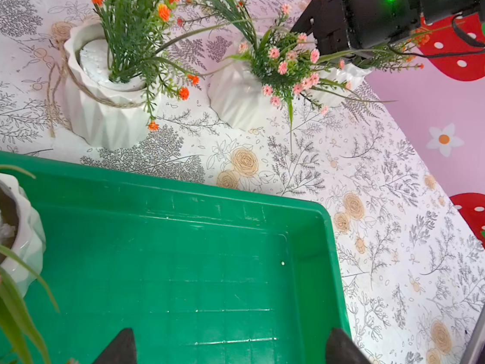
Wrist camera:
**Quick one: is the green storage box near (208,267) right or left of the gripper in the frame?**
Left

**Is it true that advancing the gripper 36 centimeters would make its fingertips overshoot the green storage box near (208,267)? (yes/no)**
Yes

